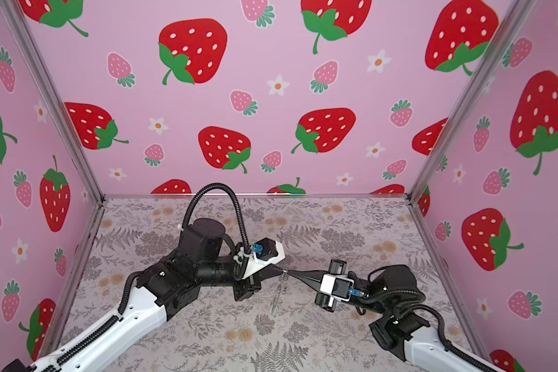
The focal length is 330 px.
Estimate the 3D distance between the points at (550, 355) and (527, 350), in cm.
5.4
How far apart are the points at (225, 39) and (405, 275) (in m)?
0.717
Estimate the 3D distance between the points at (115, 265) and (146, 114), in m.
0.485
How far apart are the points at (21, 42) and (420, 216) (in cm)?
135.5
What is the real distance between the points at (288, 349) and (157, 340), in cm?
35.5
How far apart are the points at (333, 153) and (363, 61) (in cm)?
30.5
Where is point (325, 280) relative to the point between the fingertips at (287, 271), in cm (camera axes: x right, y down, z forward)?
5.1, 0.2, -10.2
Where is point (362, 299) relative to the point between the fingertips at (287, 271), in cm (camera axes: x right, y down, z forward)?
11.0, 3.1, -11.6
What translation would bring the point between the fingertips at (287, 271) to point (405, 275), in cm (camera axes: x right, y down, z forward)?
19.4, -0.5, -9.0
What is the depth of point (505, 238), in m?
0.841
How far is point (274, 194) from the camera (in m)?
1.276
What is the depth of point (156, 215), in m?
1.188
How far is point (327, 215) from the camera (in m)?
1.186
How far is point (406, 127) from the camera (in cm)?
105.9
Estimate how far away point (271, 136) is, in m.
1.097
